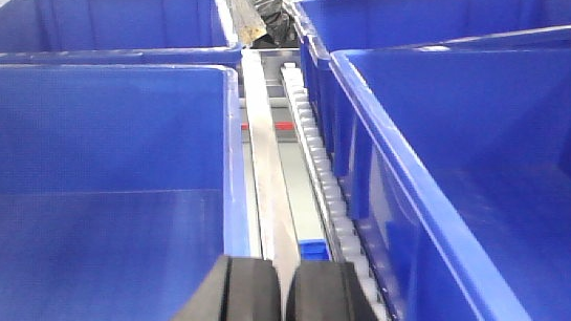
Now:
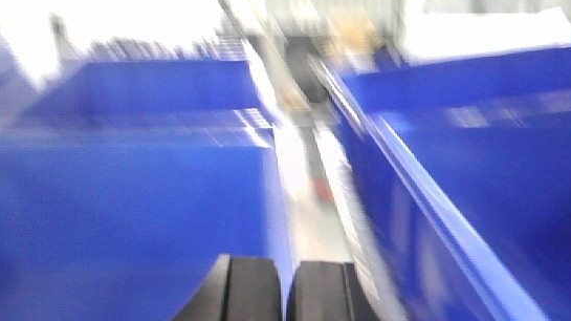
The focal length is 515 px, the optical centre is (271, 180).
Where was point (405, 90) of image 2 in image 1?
[367, 18]
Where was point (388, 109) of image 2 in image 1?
[348, 40]
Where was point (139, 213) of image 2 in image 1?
[98, 139]
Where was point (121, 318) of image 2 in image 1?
[83, 241]
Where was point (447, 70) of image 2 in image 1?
out of view
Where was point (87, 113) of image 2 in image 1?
[39, 35]
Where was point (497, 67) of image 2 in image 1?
out of view
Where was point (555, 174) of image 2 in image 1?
[503, 104]
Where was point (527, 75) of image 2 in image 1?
[486, 4]
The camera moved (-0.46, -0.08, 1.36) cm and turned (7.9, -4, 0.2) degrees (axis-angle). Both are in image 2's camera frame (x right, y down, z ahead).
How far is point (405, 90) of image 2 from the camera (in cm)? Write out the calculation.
Same point in image 1: (367, 18)
Lens distortion: small
With the camera's turn undone = (367, 18) rotated by (-7.9, 4, -0.2) degrees = (401, 91)
Parallax in x = 401 - 405 = -4 px, too small to triangulate
Estimated depth ~ 91.6 cm
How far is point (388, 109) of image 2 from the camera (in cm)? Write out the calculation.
Same point in image 1: (348, 40)
Lens distortion: small
With the camera's turn undone = (348, 40) rotated by (-7.9, 4, -0.2) degrees = (382, 112)
Parallax in x = 382 - 388 = -6 px, too small to triangulate
Estimated depth ~ 92.8 cm
